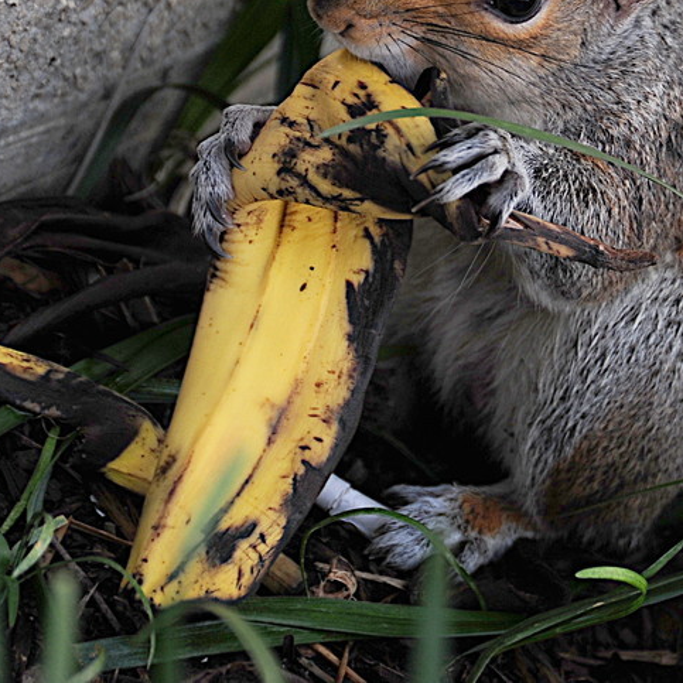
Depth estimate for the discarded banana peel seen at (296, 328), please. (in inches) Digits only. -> 13
